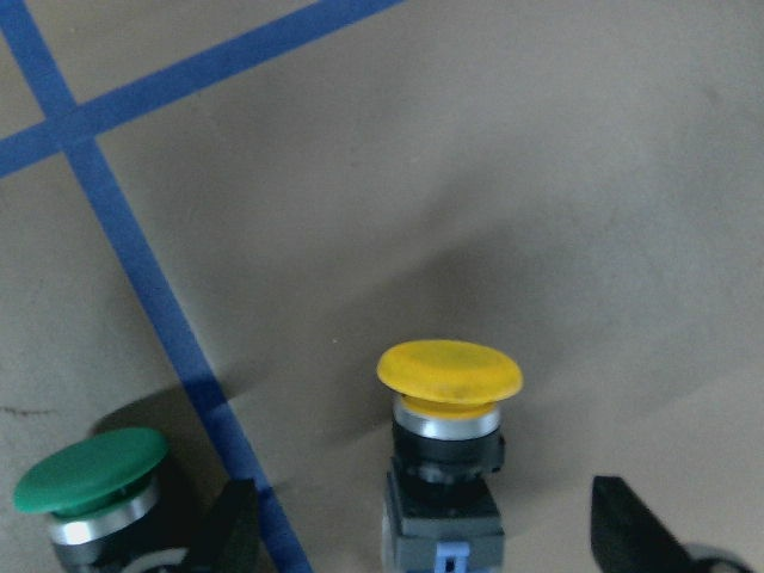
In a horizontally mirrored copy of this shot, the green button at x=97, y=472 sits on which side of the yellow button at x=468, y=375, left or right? right
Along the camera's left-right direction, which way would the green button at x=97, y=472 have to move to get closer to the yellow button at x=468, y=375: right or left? right
